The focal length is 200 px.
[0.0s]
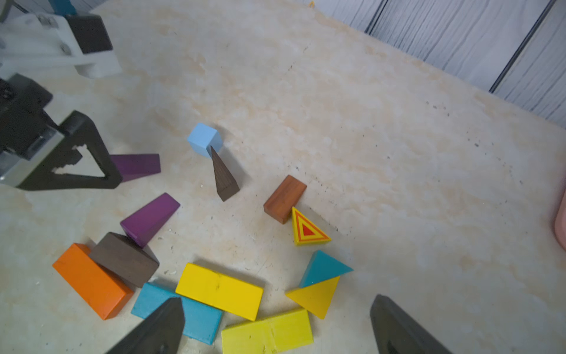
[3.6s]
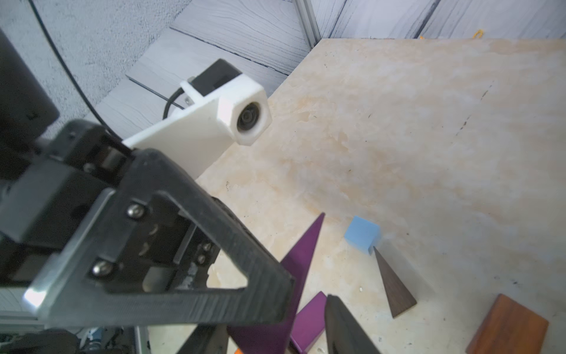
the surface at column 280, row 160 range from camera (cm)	39
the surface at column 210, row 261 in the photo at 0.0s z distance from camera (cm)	23
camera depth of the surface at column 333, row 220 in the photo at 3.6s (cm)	29
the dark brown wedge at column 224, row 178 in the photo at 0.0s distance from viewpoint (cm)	24
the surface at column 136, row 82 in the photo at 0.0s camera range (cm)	33
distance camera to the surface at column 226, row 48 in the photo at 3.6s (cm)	48
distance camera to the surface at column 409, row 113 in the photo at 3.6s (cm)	31
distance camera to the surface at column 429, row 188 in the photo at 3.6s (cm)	25
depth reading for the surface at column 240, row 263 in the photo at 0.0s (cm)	23
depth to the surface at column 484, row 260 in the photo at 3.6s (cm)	19
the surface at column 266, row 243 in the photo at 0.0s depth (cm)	24
